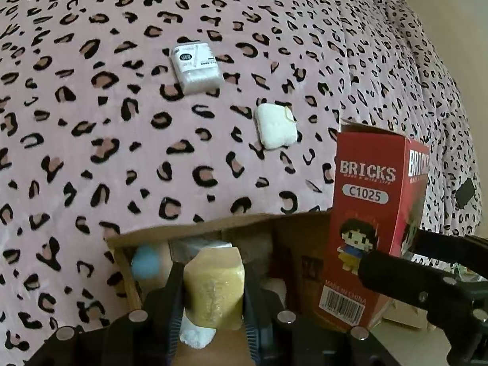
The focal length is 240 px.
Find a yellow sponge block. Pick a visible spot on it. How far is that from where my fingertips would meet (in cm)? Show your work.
Where the fingertips would meet: pixel (212, 261), depth: about 13.1 cm
Yellow sponge block: pixel (214, 288), depth: about 9.6 cm
Ahead = object depth - fingertip depth = 9.6 - 13.1 = -3.5 cm
Right of the fingertips: about 0.1 cm
Down from the fingertips: about 0.3 cm
Straight-line distance = sqrt(ahead^2 + right^2 + down^2) = sqrt((-3.5)^2 + 0.1^2 + 0.3^2) = 3.5 cm
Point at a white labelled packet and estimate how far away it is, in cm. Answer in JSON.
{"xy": [197, 67], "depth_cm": 32.3}
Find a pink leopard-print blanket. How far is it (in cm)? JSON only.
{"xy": [57, 109], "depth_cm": 28.9}
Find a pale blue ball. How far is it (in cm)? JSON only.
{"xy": [145, 263], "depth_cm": 28.6}
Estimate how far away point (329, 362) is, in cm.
6.1
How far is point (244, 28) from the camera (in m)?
0.40
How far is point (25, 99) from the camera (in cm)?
27.3
